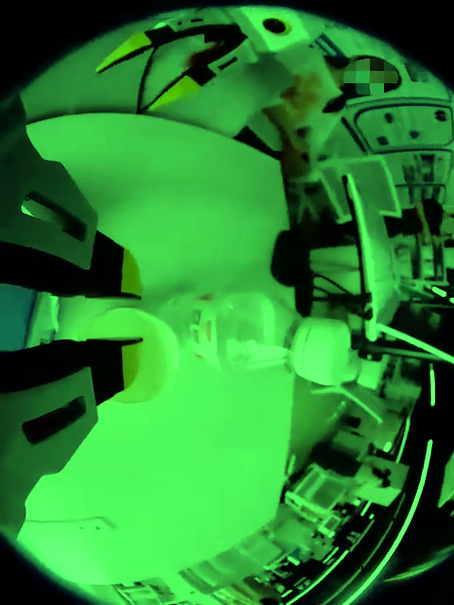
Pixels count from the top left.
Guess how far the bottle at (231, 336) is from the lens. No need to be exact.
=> 12 cm
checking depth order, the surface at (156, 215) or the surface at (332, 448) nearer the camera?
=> the surface at (156, 215)
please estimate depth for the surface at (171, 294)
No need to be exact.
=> 21 cm
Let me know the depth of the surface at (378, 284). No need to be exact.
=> 25 cm
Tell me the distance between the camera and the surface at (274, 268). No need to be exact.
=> 30 cm
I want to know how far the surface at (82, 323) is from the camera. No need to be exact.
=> 15 cm
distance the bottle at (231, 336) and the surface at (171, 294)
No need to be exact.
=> 12 cm
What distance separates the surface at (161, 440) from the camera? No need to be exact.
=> 21 cm
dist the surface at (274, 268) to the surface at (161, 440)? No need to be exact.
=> 29 cm
